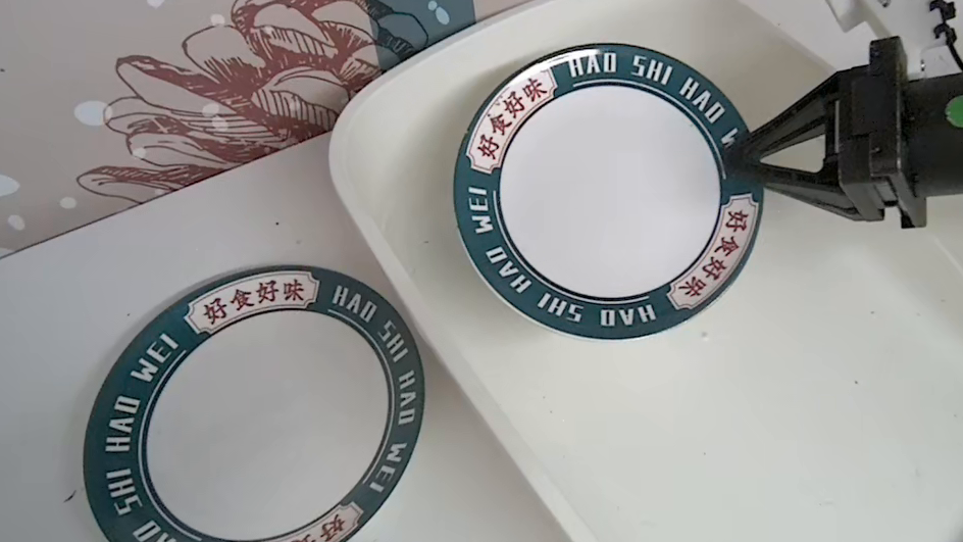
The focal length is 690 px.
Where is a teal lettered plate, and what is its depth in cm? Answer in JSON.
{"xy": [606, 215], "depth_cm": 41.5}
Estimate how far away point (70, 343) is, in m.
0.419
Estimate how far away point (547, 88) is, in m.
0.431
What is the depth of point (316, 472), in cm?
38.5
